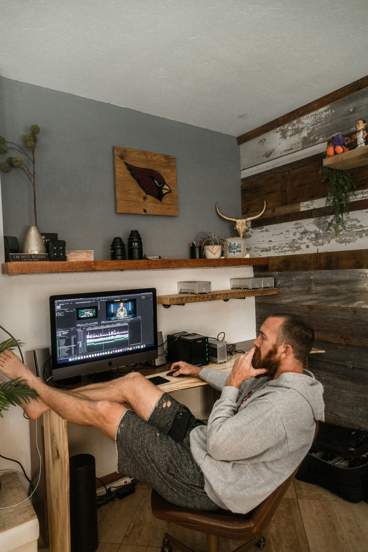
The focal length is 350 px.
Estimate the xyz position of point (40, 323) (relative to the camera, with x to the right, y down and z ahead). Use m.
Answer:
(-0.86, 0.28, 2.06)

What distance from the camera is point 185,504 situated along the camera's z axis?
135 cm

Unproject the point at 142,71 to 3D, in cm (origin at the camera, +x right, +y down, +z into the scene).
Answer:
(-25, -124, 210)

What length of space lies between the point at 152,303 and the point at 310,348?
1054mm

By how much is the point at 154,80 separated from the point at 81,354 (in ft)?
5.78

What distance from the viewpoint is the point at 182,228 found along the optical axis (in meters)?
2.84

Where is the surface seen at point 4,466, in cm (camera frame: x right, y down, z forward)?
(-100, 106, 193)

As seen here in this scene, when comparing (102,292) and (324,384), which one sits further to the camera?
(324,384)

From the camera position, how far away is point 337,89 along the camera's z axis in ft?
8.04

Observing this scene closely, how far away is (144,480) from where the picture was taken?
4.67ft

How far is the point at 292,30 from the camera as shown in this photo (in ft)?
5.90

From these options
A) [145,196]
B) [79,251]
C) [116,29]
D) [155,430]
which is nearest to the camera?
[155,430]

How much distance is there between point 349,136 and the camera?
7.96 ft

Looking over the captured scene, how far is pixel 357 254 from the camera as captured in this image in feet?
7.91

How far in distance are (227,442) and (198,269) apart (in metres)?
1.69

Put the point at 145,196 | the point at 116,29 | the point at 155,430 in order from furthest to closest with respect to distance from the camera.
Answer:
the point at 145,196 → the point at 116,29 → the point at 155,430

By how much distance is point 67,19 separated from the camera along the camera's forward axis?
165cm

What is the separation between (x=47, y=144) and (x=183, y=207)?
44.0 inches

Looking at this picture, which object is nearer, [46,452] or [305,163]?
[46,452]

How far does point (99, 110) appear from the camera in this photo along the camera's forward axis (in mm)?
2424

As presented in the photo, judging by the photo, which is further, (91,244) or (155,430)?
(91,244)

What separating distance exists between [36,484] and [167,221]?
6.34 ft

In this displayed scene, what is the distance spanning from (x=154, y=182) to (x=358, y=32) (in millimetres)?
1527
